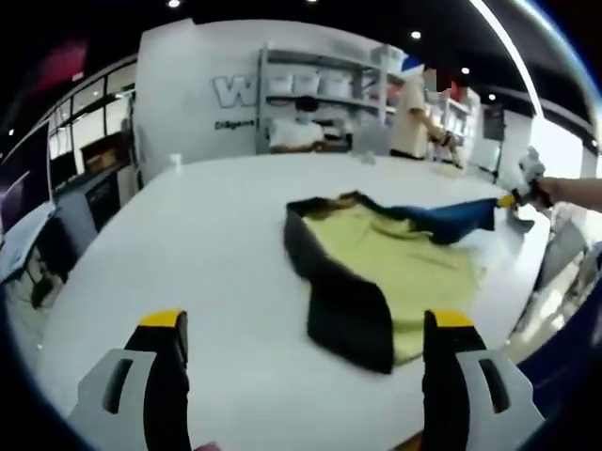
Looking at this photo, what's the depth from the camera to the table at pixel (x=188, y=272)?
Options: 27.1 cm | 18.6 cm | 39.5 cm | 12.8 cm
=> 27.1 cm
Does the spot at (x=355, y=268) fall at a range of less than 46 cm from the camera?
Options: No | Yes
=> Yes
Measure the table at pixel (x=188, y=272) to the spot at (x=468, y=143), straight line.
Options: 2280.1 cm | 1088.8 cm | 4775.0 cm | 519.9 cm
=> 519.9 cm
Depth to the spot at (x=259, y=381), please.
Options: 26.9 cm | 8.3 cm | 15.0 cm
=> 15.0 cm
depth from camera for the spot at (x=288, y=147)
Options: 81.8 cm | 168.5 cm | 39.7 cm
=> 168.5 cm
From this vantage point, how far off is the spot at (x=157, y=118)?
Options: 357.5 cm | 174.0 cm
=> 174.0 cm
